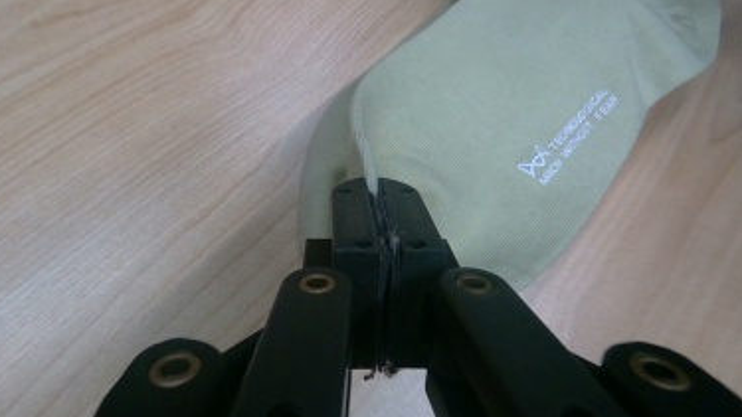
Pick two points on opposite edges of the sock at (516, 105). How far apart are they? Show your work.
Real size: about 9.4 cm
Opposite edges: (421, 32), (610, 178)
Size in pixels = sqrt((610 - 421)^2 + (178 - 32)^2) = 239 px
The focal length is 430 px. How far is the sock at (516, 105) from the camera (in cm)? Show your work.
Distance = focal length * real size / size in pixels = 430 * 9.4 / 239 = 16.9 cm
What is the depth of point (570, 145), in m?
0.163
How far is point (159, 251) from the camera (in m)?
0.140
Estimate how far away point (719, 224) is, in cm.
17.2
